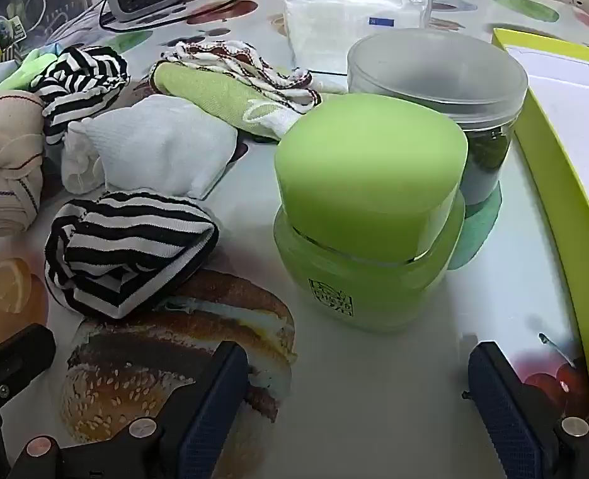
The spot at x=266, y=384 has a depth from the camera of 0.120 m.
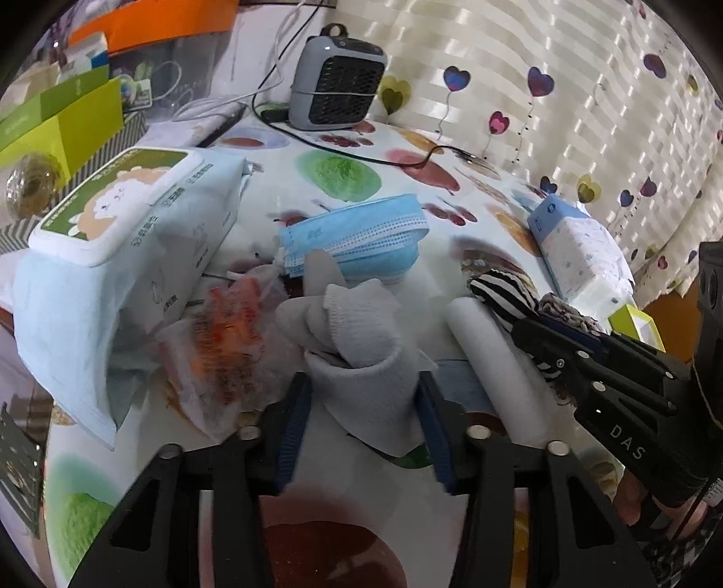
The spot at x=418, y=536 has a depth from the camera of 0.099 m.
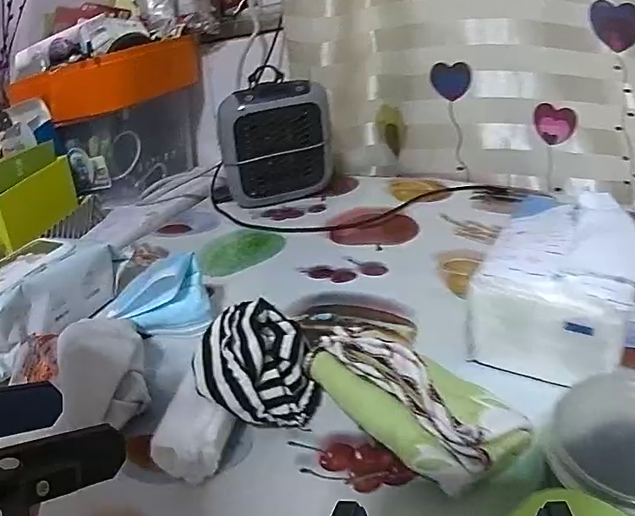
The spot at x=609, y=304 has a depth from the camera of 0.227 m.
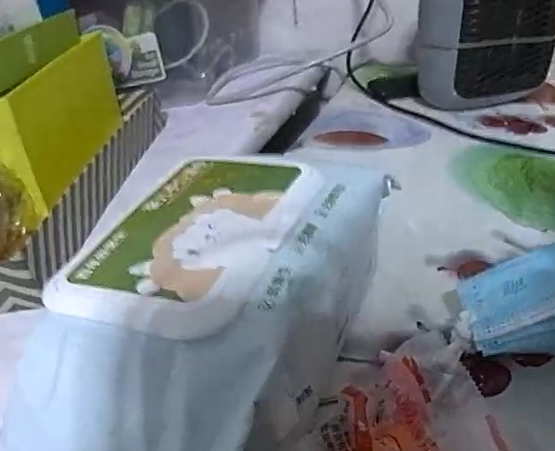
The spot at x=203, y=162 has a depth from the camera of 0.202 m.
